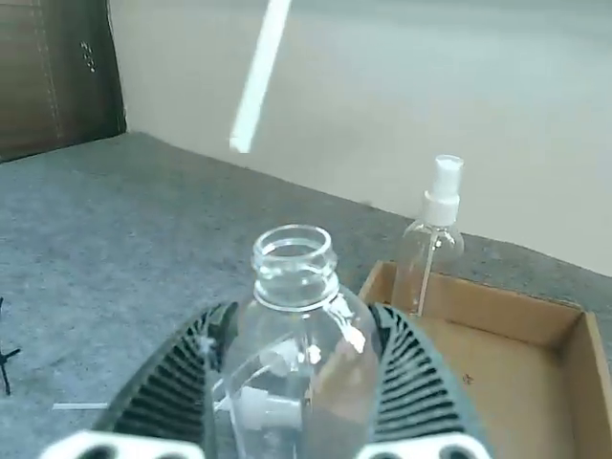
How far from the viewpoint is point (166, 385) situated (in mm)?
88

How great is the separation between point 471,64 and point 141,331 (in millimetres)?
372

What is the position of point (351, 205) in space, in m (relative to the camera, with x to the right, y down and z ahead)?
(0.043, -0.031, 0.529)

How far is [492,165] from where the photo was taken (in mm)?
435

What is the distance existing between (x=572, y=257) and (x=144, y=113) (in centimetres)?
63.3

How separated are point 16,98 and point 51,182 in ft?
0.523

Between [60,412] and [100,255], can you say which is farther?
[100,255]

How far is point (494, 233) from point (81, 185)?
49.1 centimetres

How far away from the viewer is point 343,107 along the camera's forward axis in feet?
1.642

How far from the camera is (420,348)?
0.323ft

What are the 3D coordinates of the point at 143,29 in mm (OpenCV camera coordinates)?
(-251, -292, 628)

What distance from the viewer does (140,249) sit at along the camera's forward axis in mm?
419

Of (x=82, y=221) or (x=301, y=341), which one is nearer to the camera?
(x=301, y=341)

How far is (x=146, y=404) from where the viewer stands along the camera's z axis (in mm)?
83

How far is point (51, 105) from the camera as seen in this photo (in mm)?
636

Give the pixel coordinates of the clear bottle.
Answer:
(287,368)

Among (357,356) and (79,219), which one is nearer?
(357,356)

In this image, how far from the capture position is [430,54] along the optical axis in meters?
0.427
